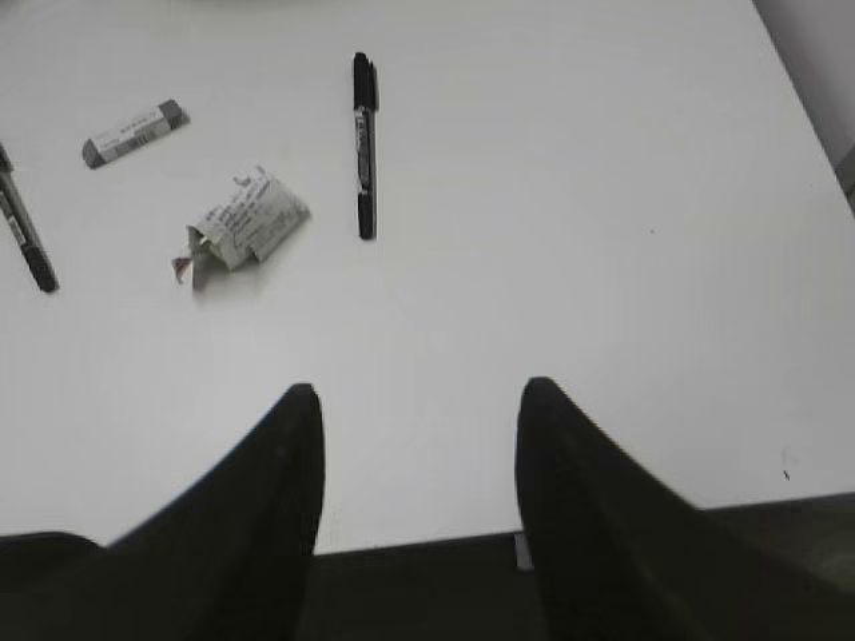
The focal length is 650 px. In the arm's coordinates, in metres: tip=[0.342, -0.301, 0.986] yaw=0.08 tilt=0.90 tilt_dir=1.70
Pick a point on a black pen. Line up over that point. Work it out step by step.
Black pen: at (366, 100)
Where the gripper would land: (445, 553)
Error right in the image ≈ -0.042 m
Error up in the image ≈ 0.263 m
Image right, in the arm's axes = (cos(yaw), sin(yaw)) = (cos(0.08), sin(0.08)) = (0.997, 0.080)
Image up, in the arm's axes = (-sin(yaw), cos(yaw)) = (-0.080, 0.997)
Move = error right * image right + error up * image up = -0.042 * (0.997, 0.080) + 0.263 * (-0.080, 0.997) = (-0.063, 0.259) m
Target = tip + move = (0.342, -0.301) + (-0.063, 0.259) = (0.279, -0.042) m
Distance to move = sqrt((-0.063)^2 + 0.259^2) = 0.267 m
Lined up already (within 0.02 m)? 0.267 >= 0.02, so no
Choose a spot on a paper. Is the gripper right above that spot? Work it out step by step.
Paper: at (242, 230)
Where the gripper would land: (445, 553)
Error right in the image ≈ -0.101 m
Error up in the image ≈ 0.155 m
Image right, in the arm's axes = (cos(yaw), sin(yaw)) = (cos(0.08), sin(0.08)) = (0.997, 0.080)
Image up, in the arm's axes = (-sin(yaw), cos(yaw)) = (-0.080, 0.997)
Move = error right * image right + error up * image up = -0.101 * (0.997, 0.080) + 0.155 * (-0.080, 0.997) = (-0.113, 0.146) m
Target = tip + move = (0.342, -0.301) + (-0.113, 0.146) = (0.229, -0.155) m
Distance to move = sqrt((-0.113)^2 + 0.146^2) = 0.185 m
Lined up (within 0.02 m)? 0.185 >= 0.02, so no
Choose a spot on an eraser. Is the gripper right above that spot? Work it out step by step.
Eraser: at (167, 116)
Where the gripper would land: (445, 553)
Error right in the image ≈ -0.163 m
Error up in the image ≈ 0.251 m
Image right, in the arm's axes = (cos(yaw), sin(yaw)) = (cos(0.08), sin(0.08)) = (0.997, 0.080)
Image up, in the arm's axes = (-sin(yaw), cos(yaw)) = (-0.080, 0.997)
Move = error right * image right + error up * image up = -0.163 * (0.997, 0.080) + 0.251 * (-0.080, 0.997) = (-0.183, 0.237) m
Target = tip + move = (0.342, -0.301) + (-0.183, 0.237) = (0.159, -0.064) m
Distance to move = sqrt((-0.183)^2 + 0.237^2) = 0.299 m
Lined up (within 0.02 m)? 0.299 >= 0.02, so no
